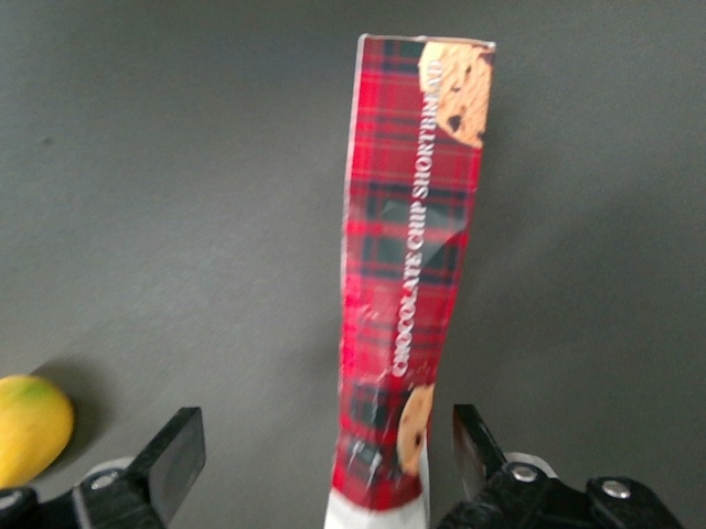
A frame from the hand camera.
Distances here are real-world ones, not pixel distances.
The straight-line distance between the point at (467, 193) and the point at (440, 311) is 35mm.
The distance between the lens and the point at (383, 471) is 136mm.
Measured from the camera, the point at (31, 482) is 243mm away.
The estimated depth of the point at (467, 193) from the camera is 118mm.
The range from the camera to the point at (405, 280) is 123mm.
